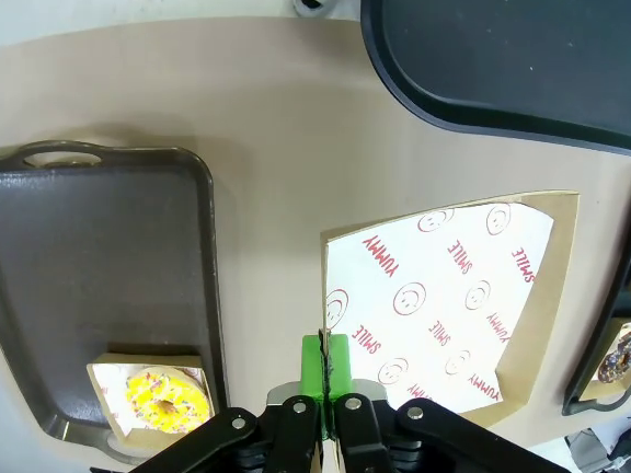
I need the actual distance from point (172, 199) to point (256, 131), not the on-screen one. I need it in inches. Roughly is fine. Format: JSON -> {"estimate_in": 4}
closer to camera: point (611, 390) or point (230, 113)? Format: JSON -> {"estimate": "point (230, 113)"}
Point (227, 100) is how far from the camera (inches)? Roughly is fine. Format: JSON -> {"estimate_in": 12}
